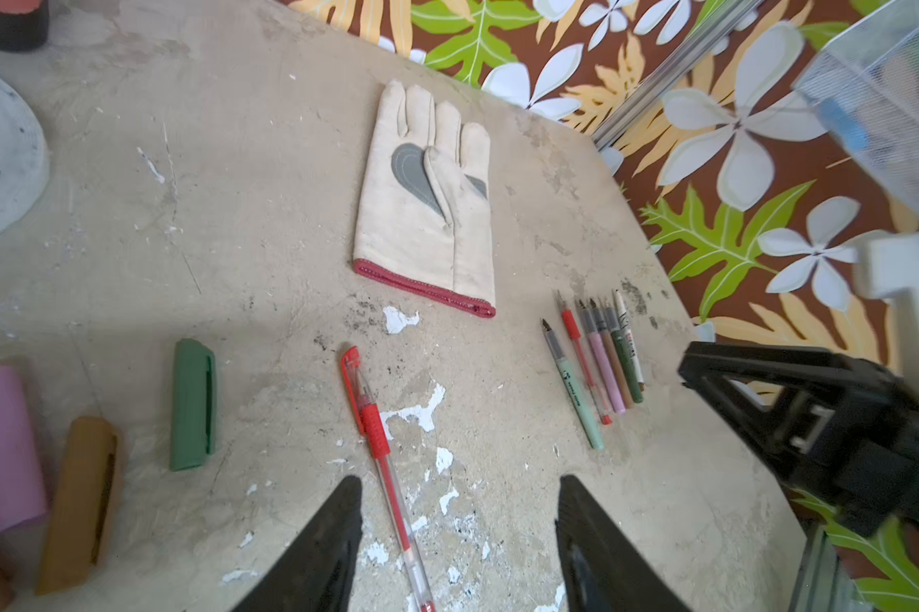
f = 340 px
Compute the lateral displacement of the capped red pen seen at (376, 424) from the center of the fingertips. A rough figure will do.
0.05 metres to the left

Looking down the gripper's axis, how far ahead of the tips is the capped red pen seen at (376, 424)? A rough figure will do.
0.09 metres

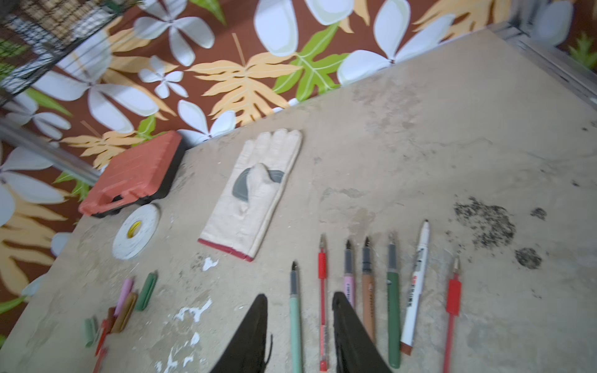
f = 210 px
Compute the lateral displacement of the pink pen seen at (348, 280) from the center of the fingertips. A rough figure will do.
0.06 metres to the right

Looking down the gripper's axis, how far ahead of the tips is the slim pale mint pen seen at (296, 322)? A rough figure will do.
0.09 metres

